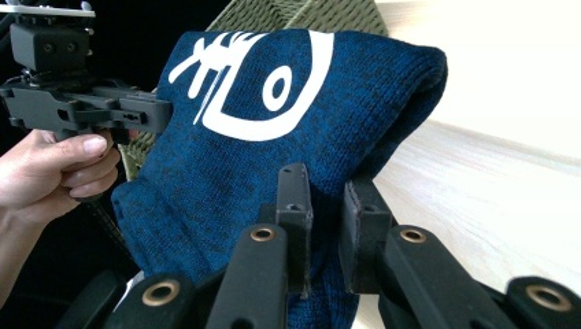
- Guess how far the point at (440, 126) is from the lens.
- Around 0.293 m.
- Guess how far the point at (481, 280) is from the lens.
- Around 0.211 m.
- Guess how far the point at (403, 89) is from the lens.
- Around 0.090 m.
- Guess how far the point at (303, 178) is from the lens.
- Around 0.095 m.
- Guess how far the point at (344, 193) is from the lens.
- Around 0.096 m.
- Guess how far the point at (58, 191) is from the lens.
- Around 0.249 m.
